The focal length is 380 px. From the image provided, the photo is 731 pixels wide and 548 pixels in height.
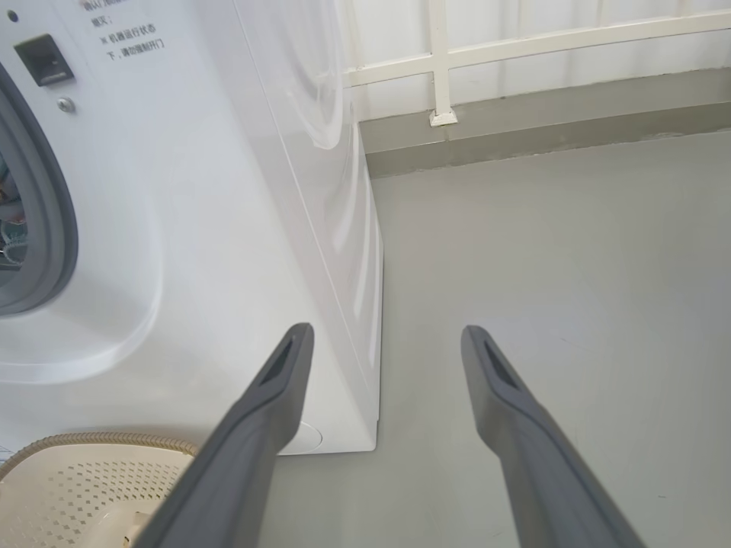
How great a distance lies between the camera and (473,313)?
1.938ft

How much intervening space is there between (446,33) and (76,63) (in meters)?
0.827

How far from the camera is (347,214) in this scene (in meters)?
0.413

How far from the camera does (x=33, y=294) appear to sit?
300 millimetres

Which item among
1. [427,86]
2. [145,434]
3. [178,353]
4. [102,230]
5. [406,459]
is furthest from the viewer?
[427,86]

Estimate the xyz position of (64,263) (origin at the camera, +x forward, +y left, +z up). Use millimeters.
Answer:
(276, 224, 8)

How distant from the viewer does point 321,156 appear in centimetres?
32.6

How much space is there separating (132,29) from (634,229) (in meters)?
0.778

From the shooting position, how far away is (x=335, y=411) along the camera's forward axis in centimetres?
36.9

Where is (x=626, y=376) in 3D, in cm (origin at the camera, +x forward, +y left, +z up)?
(45.7, -33.0, -13.0)

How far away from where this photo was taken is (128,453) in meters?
0.401

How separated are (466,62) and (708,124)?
1.963 ft

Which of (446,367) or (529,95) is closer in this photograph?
(446,367)

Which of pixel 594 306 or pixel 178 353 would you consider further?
pixel 594 306

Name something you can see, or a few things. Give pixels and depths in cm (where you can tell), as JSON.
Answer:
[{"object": "white railing", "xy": [440, 60], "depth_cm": 84.6}, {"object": "grey rubber ring", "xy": [60, 213]}]

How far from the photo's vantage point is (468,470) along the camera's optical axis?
41.6 centimetres

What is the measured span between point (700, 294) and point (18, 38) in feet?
2.509

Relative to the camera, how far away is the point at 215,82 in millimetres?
169
